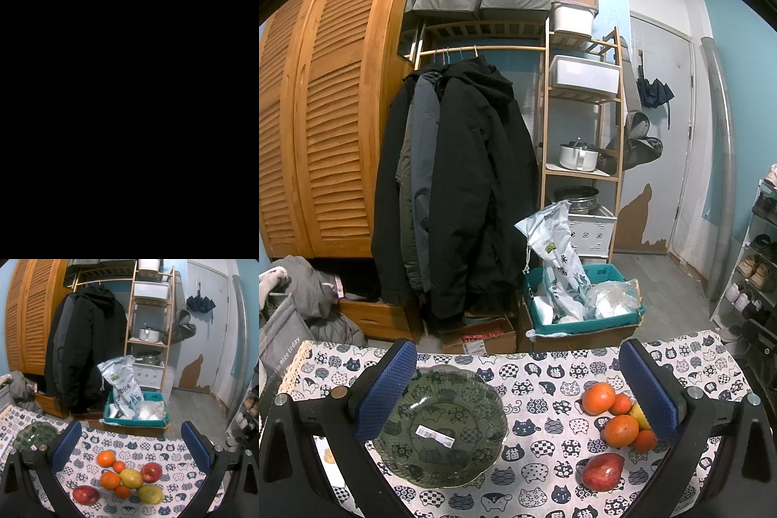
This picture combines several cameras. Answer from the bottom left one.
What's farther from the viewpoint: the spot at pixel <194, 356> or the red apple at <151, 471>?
The spot at pixel <194, 356>
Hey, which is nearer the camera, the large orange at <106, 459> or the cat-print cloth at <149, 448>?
The large orange
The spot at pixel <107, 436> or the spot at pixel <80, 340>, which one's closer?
The spot at pixel <107, 436>
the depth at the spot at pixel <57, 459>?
6.3 cm
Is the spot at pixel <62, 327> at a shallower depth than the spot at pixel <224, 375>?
Yep
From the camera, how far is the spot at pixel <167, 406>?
137.1 cm
